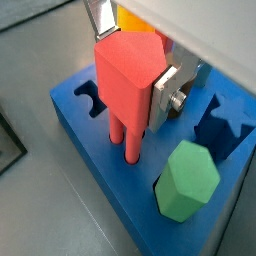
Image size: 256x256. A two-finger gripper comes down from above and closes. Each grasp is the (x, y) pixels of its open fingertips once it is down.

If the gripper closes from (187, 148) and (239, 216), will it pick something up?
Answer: No

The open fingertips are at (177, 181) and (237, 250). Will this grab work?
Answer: No

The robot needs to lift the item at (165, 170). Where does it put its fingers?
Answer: [[157, 157], [207, 220]]

